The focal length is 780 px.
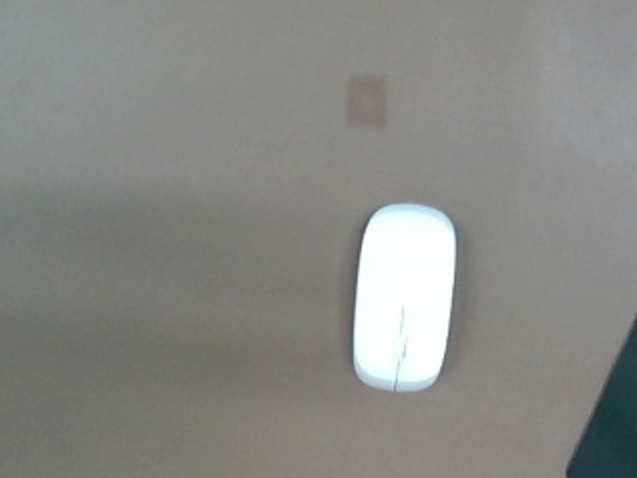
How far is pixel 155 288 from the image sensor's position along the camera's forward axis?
1.681 ft

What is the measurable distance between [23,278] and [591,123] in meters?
0.369

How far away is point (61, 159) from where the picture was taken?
1.671ft

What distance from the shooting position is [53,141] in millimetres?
509

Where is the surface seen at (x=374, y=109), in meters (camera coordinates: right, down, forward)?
(0.035, -0.079, 0.484)

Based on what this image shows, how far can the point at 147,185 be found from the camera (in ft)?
1.657

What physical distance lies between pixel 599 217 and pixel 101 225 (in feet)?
1.024

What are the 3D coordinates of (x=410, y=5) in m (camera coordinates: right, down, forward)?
(0.056, -0.140, 0.474)

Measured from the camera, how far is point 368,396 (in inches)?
19.90

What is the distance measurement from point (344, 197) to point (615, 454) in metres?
0.247

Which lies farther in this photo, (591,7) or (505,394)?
(505,394)

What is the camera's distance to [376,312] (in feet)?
1.576

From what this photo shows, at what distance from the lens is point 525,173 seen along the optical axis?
1.566 feet

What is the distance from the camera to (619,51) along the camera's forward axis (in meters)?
0.462

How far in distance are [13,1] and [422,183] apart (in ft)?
0.872

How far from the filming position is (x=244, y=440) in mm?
518

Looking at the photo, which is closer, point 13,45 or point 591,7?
point 591,7

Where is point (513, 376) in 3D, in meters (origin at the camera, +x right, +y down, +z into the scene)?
(0.127, 0.090, 0.492)

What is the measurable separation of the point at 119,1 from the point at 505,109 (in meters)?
0.239

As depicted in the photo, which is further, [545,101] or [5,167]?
[5,167]

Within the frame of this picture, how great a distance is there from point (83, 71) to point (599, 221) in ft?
1.081
